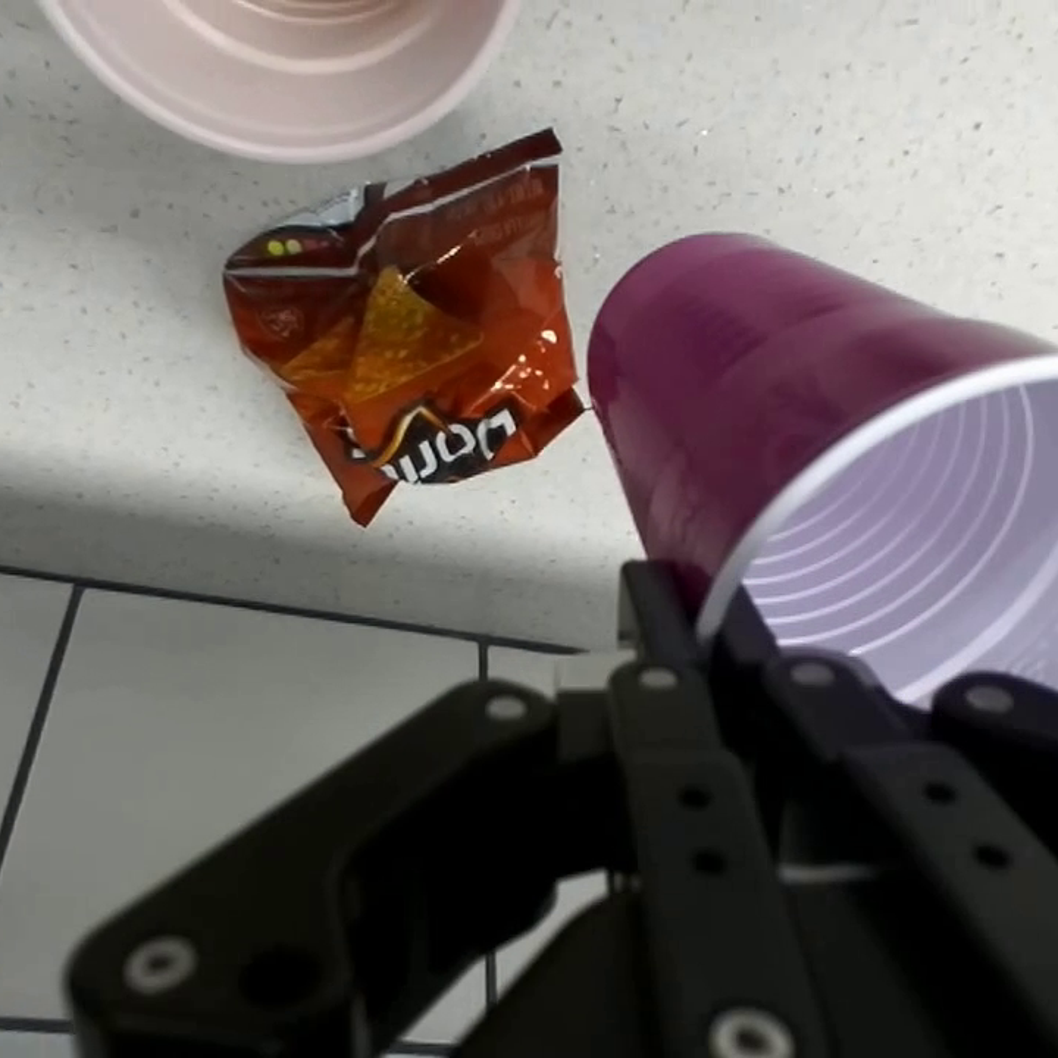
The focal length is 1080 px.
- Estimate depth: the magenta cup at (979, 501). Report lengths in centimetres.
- Somewhere near 20.2 centimetres.
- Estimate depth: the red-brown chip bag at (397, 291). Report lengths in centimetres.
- Somewhere near 32.7 centimetres.
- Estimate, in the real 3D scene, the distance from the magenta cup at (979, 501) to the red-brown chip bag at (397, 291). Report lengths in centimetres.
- About 18.5 centimetres apart.
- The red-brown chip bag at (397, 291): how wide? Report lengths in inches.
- Best guess: 3.8 inches.
